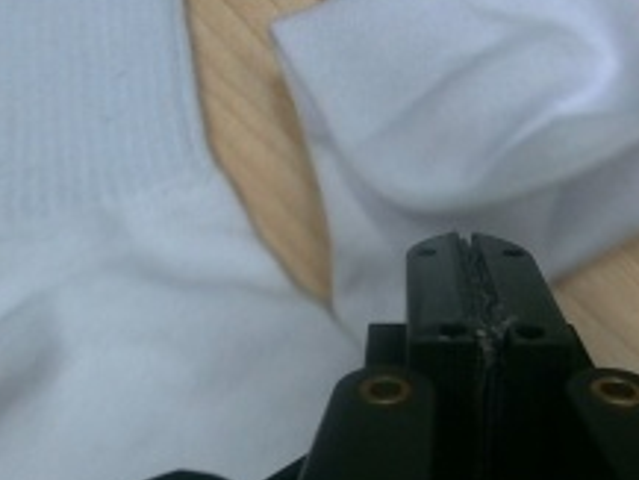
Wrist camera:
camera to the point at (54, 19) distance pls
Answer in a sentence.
The distance between the camera and the point at (54, 19) comes out to 16.0 centimetres.
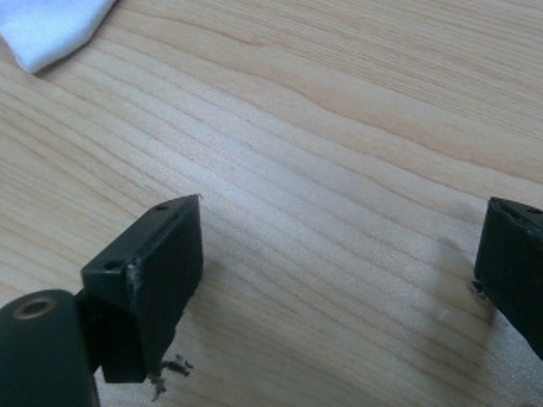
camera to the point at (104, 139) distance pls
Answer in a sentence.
The distance between the camera and the point at (104, 139) comes out to 13.0 centimetres.
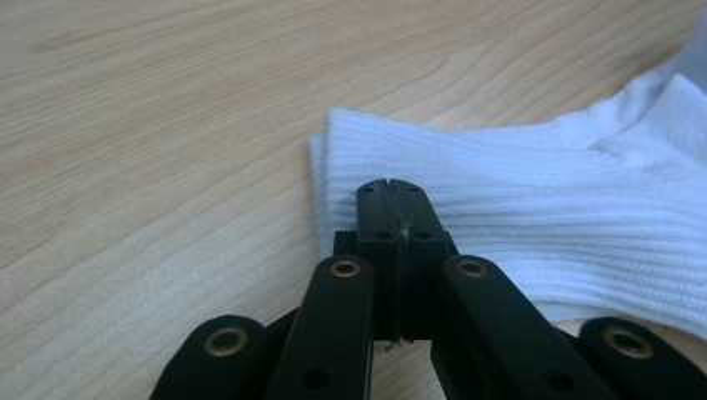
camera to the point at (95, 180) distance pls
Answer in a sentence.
The distance between the camera and the point at (95, 180) comes out to 12.5 centimetres.
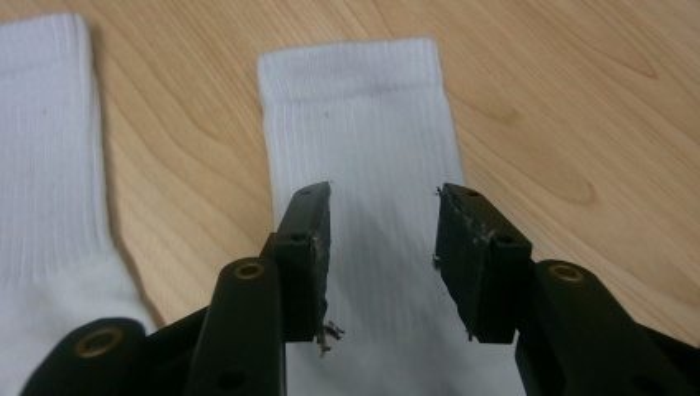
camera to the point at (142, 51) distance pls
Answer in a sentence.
The distance between the camera and the point at (142, 51) comes out to 14.2 centimetres.
